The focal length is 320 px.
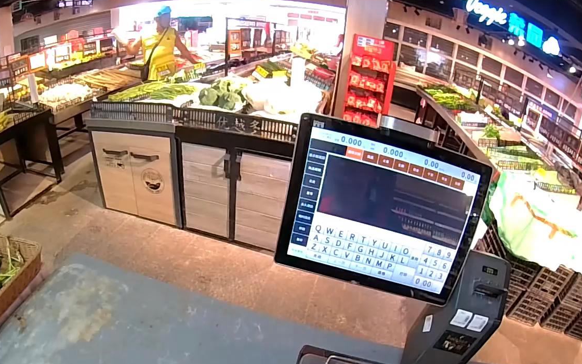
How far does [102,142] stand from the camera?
1919 mm

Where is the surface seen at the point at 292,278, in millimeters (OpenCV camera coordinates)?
(18, 580, 1890)

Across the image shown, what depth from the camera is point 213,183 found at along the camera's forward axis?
1.923 m

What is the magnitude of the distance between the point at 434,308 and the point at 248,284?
1.382 m

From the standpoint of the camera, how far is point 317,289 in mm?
1824

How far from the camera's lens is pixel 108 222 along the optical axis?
2081mm

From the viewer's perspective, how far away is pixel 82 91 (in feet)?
8.718

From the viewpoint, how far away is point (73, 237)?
1.859 m

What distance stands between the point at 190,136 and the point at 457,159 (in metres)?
1.595

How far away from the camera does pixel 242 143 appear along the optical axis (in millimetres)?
1765

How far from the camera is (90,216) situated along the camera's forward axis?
2.096m

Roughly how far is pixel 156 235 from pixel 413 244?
1.876 metres

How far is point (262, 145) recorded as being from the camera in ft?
5.877

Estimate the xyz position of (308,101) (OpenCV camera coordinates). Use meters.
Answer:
(0.126, -0.518, 2.023)

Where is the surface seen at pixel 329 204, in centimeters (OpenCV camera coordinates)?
(13.2, 7.4, 109.8)

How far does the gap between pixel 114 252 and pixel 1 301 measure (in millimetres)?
1322

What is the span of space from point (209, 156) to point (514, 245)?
185.8 centimetres
